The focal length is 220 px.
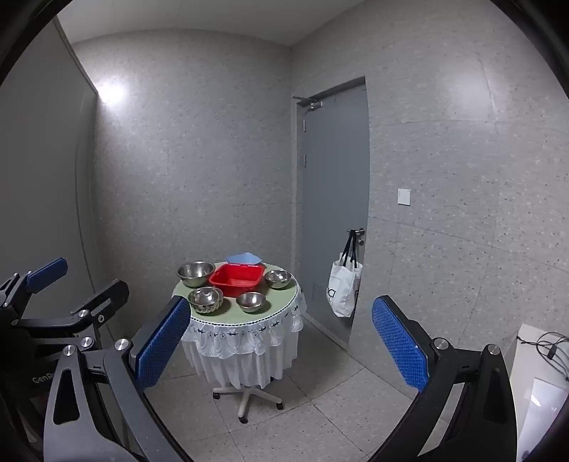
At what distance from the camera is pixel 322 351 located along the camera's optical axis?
1.731 m

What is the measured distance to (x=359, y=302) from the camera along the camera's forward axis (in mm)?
1527

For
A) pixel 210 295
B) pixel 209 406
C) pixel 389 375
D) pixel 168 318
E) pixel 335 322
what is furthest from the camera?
pixel 335 322

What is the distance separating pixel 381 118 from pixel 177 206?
163.1 centimetres

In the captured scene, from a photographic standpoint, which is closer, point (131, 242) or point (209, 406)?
point (209, 406)

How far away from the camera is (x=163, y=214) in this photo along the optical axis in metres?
1.596

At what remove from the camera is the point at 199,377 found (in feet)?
4.445

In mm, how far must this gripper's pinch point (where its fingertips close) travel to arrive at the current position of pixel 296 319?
829

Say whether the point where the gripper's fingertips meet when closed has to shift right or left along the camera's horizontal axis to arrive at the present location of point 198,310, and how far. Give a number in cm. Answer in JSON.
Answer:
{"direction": "left", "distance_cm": 31.5}

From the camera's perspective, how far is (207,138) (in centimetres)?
163.0

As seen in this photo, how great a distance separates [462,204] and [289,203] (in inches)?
62.38

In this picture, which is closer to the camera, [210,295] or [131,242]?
[210,295]

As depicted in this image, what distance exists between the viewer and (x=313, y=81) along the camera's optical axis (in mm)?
1597

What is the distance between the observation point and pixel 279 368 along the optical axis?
89.0cm

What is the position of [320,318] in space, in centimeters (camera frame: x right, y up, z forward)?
(39.7, -84.4, 207.0)

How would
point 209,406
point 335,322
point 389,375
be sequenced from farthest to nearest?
point 335,322 > point 389,375 > point 209,406

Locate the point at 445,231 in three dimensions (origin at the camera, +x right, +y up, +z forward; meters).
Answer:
(0.845, 0.018, 0.900)

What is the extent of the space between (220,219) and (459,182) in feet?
5.755

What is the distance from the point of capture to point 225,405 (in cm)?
112.3

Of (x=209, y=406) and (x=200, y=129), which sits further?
(x=200, y=129)

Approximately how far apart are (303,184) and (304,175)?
3.70 inches

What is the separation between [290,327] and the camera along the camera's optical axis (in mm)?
876

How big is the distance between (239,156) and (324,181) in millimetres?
766

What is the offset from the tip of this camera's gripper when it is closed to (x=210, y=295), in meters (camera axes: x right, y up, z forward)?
(-0.292, -0.213, 0.720)

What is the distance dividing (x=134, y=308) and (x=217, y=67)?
7.540ft

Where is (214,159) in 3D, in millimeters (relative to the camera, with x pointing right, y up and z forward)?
(-556, 627, 1707)

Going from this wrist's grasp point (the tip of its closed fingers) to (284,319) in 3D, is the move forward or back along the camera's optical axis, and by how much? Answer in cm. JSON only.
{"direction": "forward", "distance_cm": 70.9}
